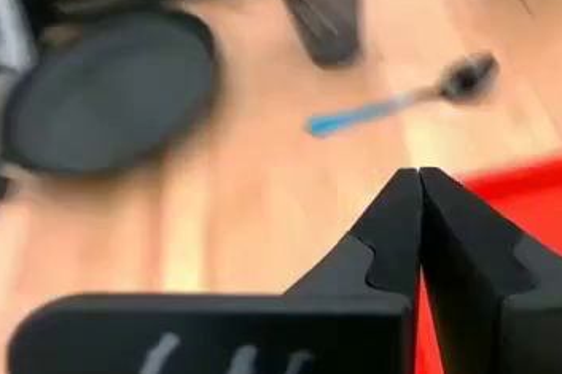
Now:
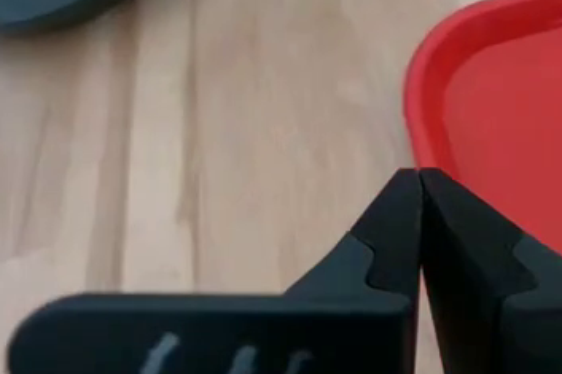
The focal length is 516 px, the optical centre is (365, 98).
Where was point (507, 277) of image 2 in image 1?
on the gripper
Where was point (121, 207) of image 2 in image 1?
hidden
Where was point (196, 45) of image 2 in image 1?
[215, 198]
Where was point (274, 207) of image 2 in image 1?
hidden
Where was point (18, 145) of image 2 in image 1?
[63, 276]
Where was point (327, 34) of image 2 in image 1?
[319, 196]
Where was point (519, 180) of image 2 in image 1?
hidden
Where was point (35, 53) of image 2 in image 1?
[79, 195]
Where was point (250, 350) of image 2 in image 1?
on the gripper
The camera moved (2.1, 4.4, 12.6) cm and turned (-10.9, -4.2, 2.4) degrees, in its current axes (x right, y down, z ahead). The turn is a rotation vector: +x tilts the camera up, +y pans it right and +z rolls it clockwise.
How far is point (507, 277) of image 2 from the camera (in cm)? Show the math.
In image 1: it moves with the camera, so can't triangulate
Depth ~ 6.1 cm
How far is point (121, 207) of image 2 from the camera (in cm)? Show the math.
In image 1: hidden, so can't triangulate
Depth ~ 31.7 cm
